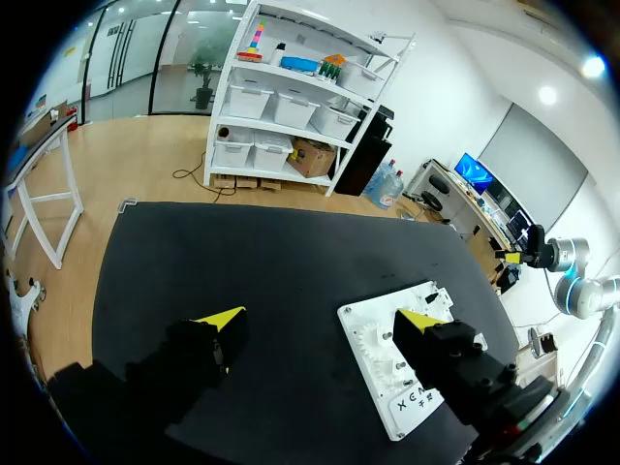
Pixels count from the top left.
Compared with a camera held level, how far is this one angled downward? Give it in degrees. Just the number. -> 41
